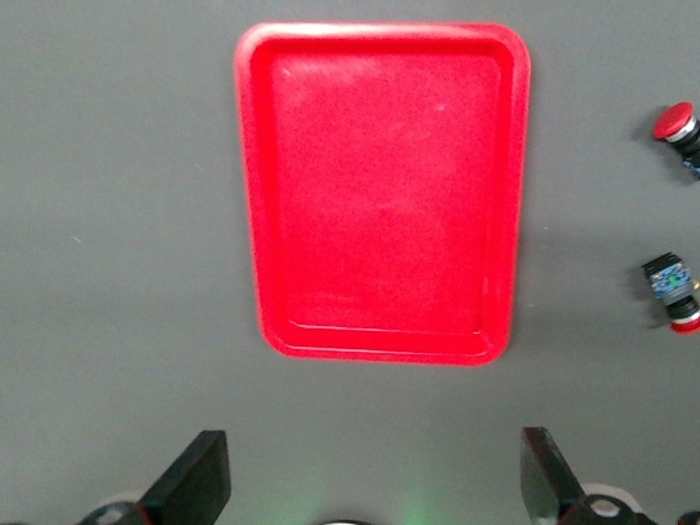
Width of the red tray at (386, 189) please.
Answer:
26.9 centimeters
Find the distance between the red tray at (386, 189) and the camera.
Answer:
50.5 centimeters
